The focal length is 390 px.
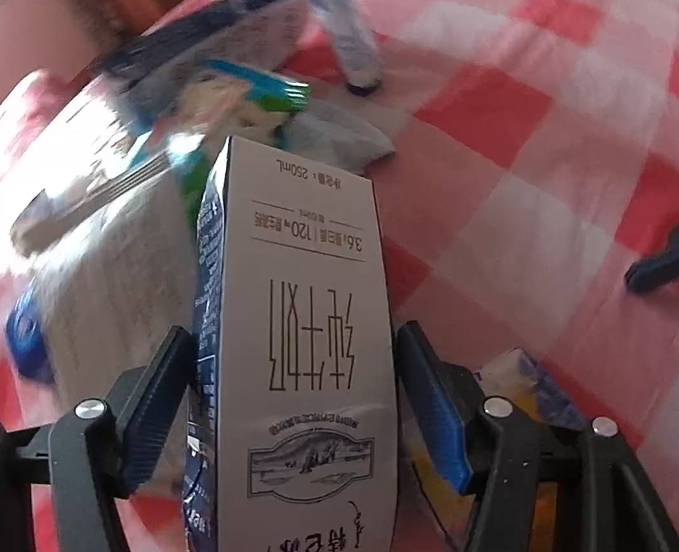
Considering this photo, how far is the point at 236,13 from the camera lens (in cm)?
17.4

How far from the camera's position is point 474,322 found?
0.139 m

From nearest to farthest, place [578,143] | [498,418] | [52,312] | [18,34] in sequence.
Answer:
[498,418]
[52,312]
[578,143]
[18,34]

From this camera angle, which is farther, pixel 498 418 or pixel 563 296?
pixel 563 296

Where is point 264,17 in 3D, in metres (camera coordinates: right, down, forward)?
(-0.039, -0.143, 0.180)

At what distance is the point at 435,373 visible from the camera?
0.094 m

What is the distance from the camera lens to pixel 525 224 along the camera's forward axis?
0.479ft

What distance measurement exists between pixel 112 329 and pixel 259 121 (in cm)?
10.2

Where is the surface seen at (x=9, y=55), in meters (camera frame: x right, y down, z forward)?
(-1.936, -1.262, 1.402)

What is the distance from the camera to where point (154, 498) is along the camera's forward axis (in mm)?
140

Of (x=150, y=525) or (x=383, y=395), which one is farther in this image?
(x=150, y=525)

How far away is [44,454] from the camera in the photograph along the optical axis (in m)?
0.058

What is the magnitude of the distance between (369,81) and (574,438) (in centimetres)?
18.6

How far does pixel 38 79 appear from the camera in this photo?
94.6 cm

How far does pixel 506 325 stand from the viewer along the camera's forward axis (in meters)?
0.135

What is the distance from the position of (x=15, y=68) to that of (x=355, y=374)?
8.743 ft

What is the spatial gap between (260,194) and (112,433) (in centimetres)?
7.2

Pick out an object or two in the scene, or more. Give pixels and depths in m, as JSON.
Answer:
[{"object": "milk carton", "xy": [300, 357], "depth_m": 0.096}]
